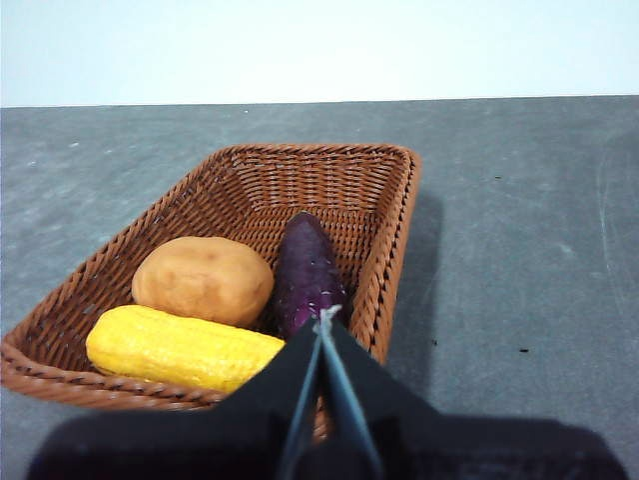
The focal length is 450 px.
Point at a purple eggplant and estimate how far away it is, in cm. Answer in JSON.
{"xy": [310, 287], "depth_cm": 25.7}
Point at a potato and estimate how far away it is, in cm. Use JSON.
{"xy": [214, 279], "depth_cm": 25.3}
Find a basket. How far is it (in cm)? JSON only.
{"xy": [241, 195], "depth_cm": 42.6}
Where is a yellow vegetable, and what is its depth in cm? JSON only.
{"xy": [136, 340], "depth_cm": 23.5}
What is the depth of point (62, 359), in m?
0.244
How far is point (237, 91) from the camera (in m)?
0.773
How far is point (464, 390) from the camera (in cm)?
25.6
